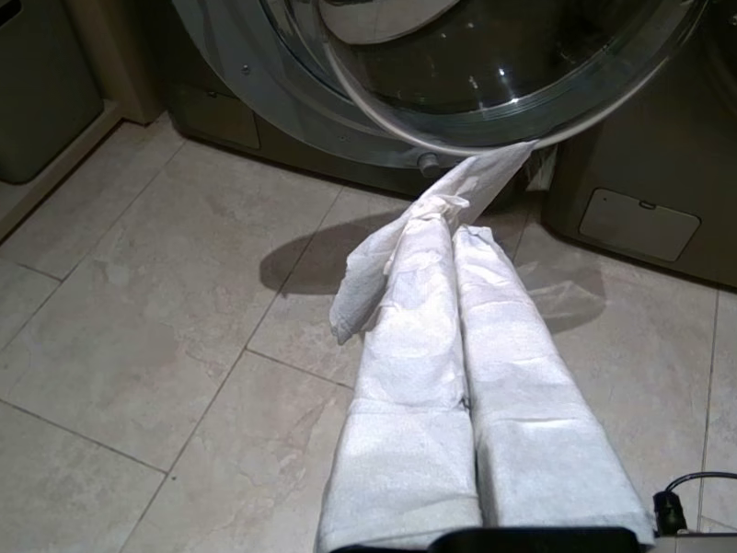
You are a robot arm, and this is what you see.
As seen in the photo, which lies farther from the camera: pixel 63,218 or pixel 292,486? pixel 63,218
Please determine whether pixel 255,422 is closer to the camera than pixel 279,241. yep
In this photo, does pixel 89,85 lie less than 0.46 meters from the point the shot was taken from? nope
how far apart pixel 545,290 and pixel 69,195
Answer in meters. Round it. 0.90
